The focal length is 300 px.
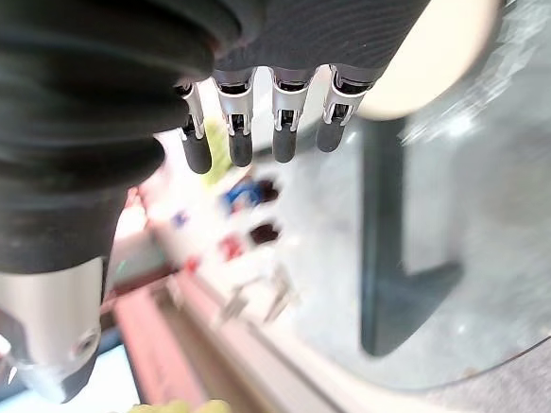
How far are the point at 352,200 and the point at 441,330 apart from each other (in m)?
0.225

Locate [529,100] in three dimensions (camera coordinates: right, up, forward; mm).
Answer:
(229, 95, 290)

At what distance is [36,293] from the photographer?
58mm

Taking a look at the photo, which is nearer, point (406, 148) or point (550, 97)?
point (550, 97)

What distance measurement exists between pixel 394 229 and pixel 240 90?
0.367 meters

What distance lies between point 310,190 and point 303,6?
490mm

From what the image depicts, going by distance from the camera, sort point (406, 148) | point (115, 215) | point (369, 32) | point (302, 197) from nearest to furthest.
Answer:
point (115, 215) → point (369, 32) → point (406, 148) → point (302, 197)

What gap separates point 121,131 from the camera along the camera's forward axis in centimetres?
5.2

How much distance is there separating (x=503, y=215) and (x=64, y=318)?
0.393 m

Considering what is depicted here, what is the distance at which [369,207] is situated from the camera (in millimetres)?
459

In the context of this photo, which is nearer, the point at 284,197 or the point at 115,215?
the point at 115,215

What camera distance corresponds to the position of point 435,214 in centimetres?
39.1

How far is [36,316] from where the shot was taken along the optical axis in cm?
6.4

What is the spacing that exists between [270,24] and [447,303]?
44.6cm

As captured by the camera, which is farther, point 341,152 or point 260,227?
point 260,227

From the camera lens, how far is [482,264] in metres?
0.363

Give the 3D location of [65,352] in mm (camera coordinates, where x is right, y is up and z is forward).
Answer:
(-58, -40, 78)

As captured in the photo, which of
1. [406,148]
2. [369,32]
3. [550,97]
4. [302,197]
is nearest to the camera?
[369,32]

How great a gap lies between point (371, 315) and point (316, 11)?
1.765 ft

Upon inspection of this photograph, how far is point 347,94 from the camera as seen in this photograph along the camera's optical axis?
0.440 ft

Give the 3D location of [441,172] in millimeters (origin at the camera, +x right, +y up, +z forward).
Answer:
(195, 39, 370)

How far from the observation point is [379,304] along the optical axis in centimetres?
50.8

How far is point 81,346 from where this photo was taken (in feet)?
0.272
